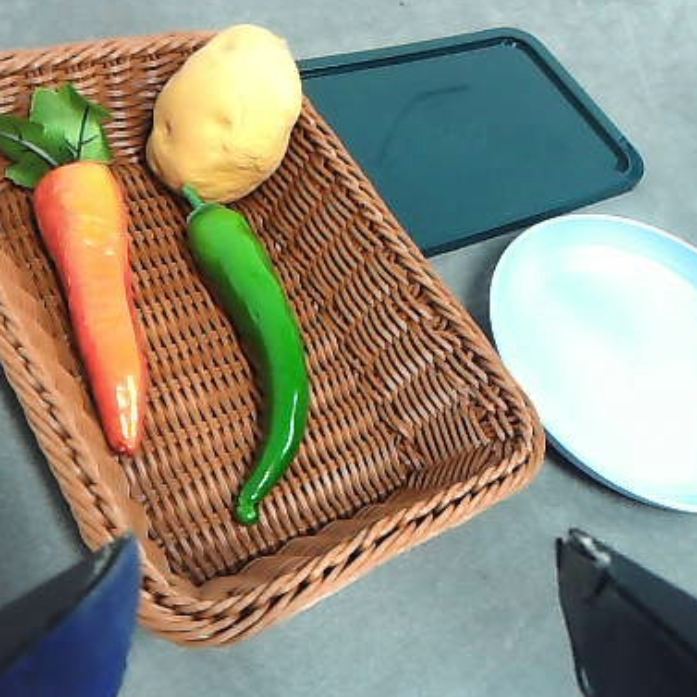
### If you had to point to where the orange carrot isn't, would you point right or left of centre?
right

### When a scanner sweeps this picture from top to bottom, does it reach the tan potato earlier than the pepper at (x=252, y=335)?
yes

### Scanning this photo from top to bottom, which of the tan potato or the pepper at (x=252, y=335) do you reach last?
the pepper

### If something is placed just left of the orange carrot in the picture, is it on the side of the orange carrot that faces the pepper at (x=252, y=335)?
no

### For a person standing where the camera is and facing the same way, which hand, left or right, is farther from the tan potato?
right

